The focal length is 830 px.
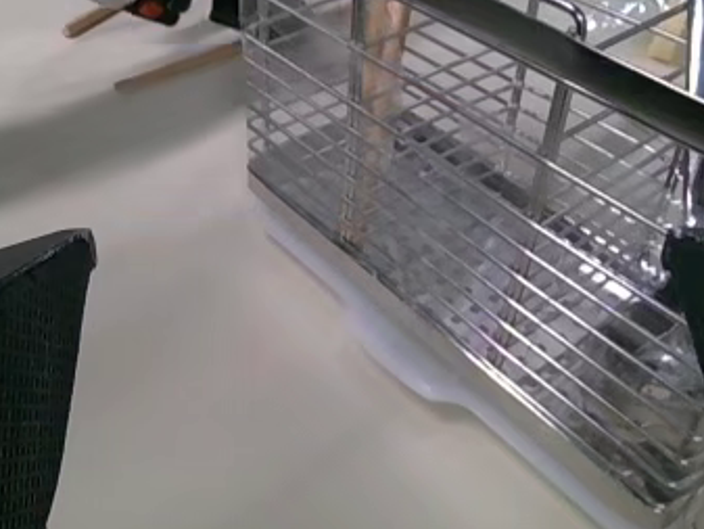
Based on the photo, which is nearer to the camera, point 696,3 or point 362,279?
point 696,3

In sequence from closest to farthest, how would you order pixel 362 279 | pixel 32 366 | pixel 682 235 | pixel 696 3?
pixel 32 366
pixel 682 235
pixel 696 3
pixel 362 279

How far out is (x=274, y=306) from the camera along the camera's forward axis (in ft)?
1.03

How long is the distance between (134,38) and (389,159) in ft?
0.85

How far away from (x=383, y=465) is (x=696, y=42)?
0.15 meters

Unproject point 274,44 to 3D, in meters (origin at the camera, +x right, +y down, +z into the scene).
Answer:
(-0.026, -0.075, 0.276)

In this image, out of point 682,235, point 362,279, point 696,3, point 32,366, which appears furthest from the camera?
point 362,279

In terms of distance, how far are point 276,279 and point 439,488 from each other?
0.342 feet

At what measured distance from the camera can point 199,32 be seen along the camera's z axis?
18.30 inches

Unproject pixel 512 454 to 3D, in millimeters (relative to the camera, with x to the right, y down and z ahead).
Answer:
(50, 60, 273)

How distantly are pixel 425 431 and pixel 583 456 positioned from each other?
0.170 ft

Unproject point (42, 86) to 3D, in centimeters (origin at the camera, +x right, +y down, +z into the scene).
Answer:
(-16.2, -9.3, 41.5)

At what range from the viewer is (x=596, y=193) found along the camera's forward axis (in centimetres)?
20.2

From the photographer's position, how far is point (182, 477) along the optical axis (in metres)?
0.26

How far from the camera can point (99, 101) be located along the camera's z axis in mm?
408

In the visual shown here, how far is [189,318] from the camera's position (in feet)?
1.01

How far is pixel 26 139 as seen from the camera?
0.38 m

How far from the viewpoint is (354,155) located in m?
0.27

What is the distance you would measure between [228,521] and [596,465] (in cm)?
10.7

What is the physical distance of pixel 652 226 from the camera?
0.632 ft

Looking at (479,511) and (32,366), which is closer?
(32,366)

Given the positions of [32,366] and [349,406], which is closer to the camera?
[32,366]
